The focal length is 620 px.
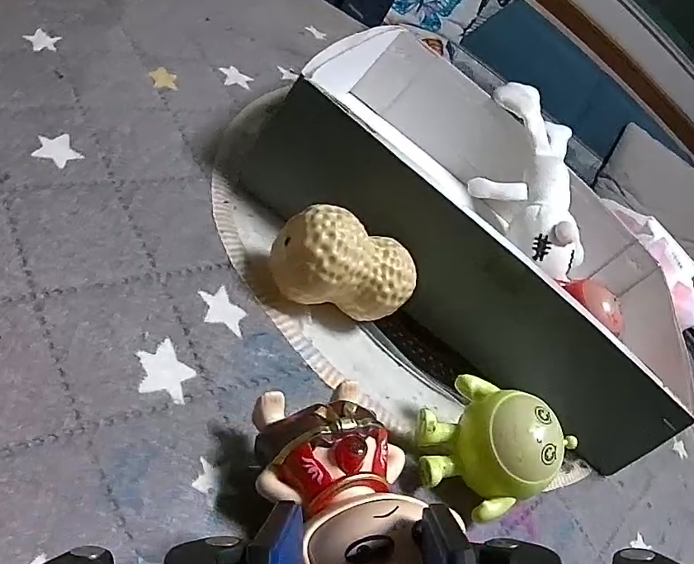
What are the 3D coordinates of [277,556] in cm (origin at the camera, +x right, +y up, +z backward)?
(-1.4, -5.3, -11.0)

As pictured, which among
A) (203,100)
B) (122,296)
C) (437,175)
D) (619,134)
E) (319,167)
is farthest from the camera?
(619,134)

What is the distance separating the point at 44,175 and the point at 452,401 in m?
0.22

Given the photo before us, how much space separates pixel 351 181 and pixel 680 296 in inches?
15.54

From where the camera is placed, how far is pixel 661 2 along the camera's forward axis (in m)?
2.39

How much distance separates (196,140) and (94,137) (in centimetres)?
6.0

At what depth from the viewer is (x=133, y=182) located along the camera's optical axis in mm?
267

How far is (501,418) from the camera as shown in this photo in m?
0.24

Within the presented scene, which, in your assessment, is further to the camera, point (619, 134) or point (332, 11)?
point (619, 134)

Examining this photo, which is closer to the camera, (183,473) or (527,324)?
(183,473)

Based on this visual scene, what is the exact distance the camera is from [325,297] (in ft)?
0.87

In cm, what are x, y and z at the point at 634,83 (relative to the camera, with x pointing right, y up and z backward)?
(116.0, 85.1, -224.2)

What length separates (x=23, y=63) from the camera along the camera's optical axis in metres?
0.28

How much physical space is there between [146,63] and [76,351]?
211 mm

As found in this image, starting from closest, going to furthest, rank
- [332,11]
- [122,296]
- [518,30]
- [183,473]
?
1. [183,473]
2. [122,296]
3. [332,11]
4. [518,30]

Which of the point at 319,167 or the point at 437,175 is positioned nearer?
the point at 319,167

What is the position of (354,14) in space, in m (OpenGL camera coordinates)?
(0.013, 0.599, -1.277)

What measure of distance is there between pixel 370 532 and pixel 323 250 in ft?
0.43

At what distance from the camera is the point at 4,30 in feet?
0.93

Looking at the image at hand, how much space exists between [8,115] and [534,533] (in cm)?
32.2

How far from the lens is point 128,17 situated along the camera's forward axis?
364mm

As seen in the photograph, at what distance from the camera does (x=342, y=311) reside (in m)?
0.28

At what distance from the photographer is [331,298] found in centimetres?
26.7
